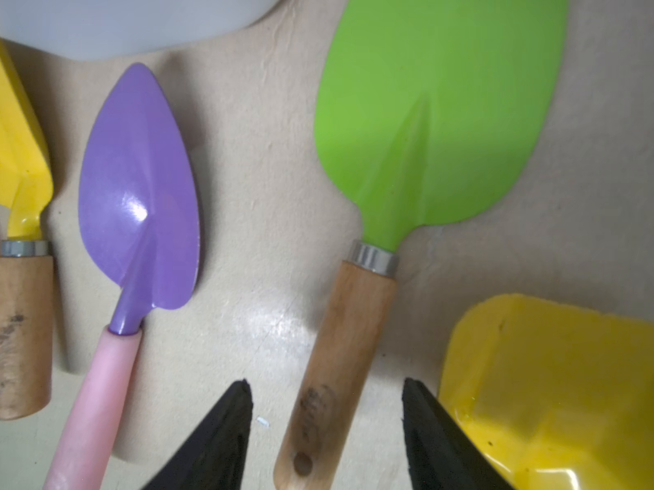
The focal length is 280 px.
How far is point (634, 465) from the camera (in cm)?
8.9
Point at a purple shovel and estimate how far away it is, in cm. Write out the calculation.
Pixel: (137, 191)
Edges: (113, 444), (156, 80)
Apparent size = √((156 - 113)² + (444 - 80)²) = 367 px
Actual size ≈ 17.2 cm
Depth = focal length · actual size / apparent size = 280 · 17.2 / 367 = 13.1 cm
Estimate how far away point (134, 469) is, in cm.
17.0
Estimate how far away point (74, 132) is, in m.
0.143
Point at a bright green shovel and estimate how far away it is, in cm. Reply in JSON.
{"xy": [440, 75], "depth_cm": 9.3}
